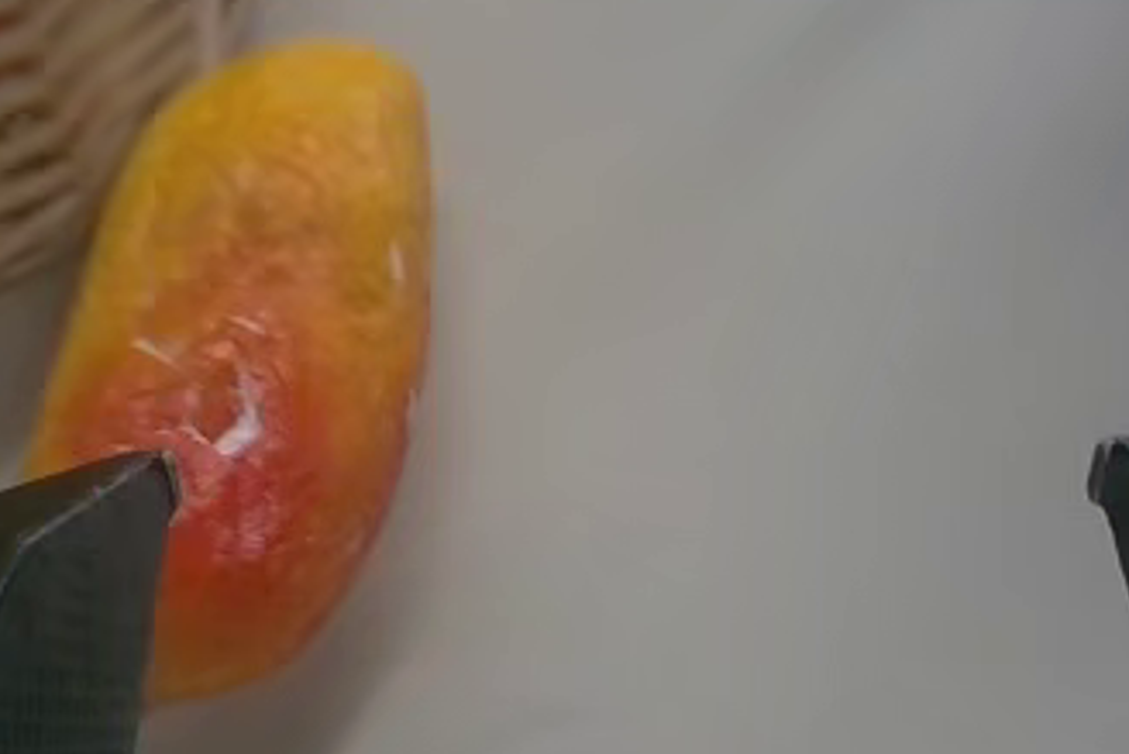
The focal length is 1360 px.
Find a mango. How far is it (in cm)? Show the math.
Position in the image: (252, 311)
Edge pixels: (73, 317), (409, 421)
Size in pixels = sqrt((409 - 73)^2 + (421 - 317)^2) = 352 px
Actual size ≈ 4.9 cm
Distance from the camera = focal length * actual size / size in pixels = 1360 * 4.9 / 352 = 18.9 cm
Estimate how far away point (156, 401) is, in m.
0.174
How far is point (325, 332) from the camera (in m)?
0.183
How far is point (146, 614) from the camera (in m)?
0.096
